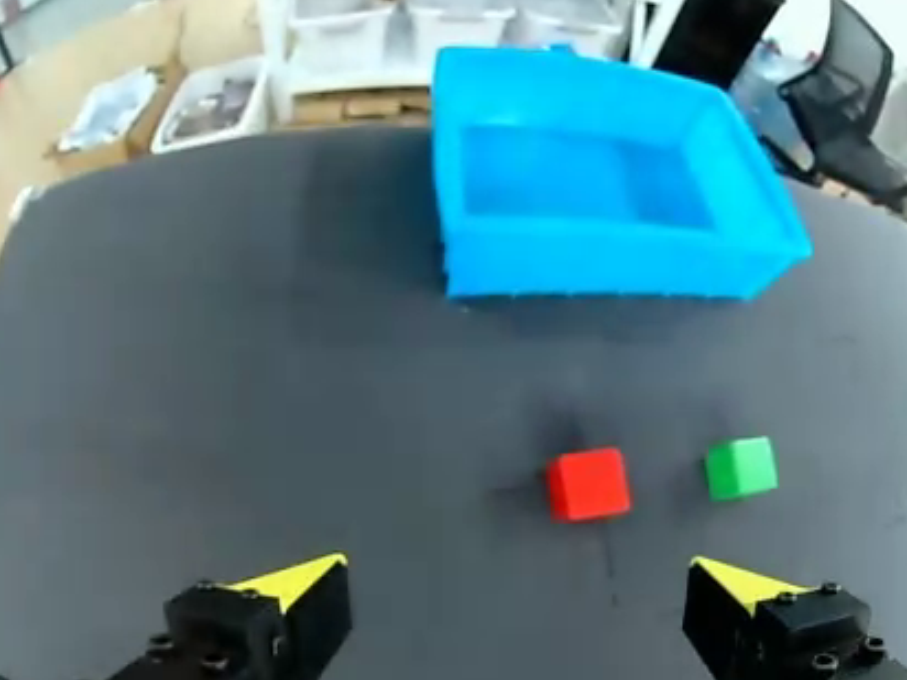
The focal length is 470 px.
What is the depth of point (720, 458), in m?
0.247
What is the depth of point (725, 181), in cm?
30.7
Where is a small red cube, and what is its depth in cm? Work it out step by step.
Position in the image: (588, 487)
Edges: (582, 451), (593, 518)
Size in pixels = sqrt((593 - 582)^2 + (518 - 451)^2) = 68 px
True size: about 3.2 cm
Depth = focal length * true size / size in pixels = 470 * 3.2 / 68 = 22.1 cm
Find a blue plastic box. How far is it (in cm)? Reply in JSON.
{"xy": [588, 174], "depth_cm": 31.4}
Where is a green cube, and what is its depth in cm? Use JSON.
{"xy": [740, 465], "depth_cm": 23.3}
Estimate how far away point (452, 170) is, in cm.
20.6
